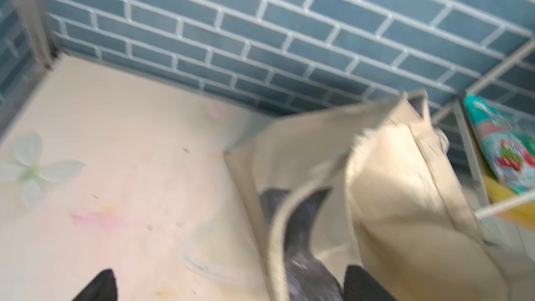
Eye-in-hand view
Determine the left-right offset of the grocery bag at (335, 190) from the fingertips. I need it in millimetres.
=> right 94 mm
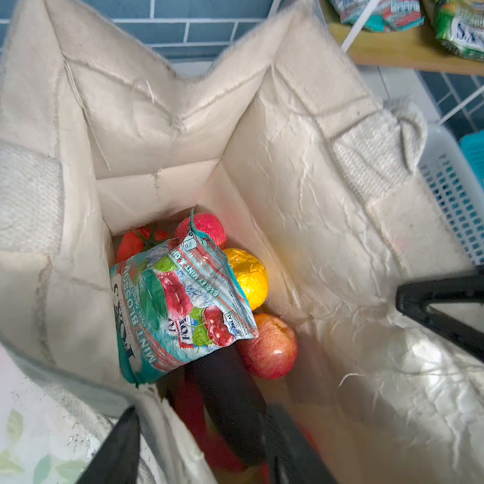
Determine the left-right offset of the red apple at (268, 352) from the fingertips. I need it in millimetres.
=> right 63 mm
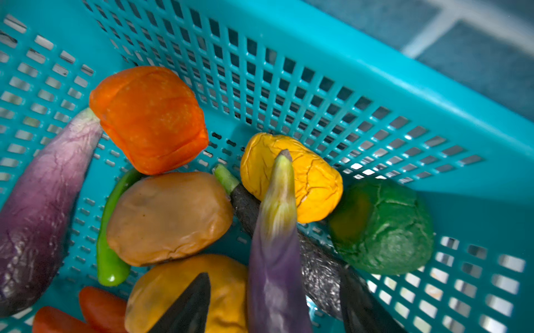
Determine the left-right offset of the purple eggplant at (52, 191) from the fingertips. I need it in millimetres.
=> left 163 mm
